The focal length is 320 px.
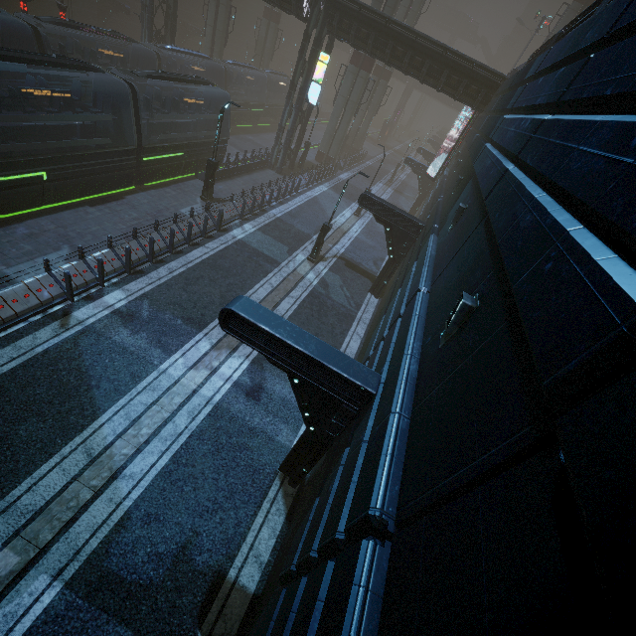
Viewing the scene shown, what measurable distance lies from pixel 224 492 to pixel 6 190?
13.8 m

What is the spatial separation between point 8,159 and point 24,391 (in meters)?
9.12

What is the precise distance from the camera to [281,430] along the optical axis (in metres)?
10.4

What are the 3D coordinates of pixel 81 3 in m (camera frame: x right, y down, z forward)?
(-23.48, -31.29, 31.64)

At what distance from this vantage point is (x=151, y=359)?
1054 centimetres

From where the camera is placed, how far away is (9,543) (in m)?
6.45

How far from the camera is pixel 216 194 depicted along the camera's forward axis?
2075 centimetres

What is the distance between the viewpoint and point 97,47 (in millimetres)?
20406

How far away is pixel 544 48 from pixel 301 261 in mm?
15058

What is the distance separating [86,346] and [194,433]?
4.48m

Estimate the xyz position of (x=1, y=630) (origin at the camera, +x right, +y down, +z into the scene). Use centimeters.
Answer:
(-562, 555, 565)

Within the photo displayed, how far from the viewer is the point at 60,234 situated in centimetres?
1304

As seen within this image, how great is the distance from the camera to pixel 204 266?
1499cm

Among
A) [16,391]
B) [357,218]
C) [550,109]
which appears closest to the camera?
[550,109]

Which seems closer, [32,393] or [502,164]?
[502,164]

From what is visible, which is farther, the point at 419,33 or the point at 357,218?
the point at 357,218

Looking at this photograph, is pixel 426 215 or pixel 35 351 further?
pixel 426 215

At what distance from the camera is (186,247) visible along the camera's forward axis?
50.9 feet

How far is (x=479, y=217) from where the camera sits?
7305 millimetres

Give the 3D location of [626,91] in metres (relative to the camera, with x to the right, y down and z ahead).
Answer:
(3.22, -2.36, 3.32)

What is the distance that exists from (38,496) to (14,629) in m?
2.27

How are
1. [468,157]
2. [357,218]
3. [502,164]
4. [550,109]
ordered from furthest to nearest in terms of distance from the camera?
1. [357,218]
2. [468,157]
3. [502,164]
4. [550,109]

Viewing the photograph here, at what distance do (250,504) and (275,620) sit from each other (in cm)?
418
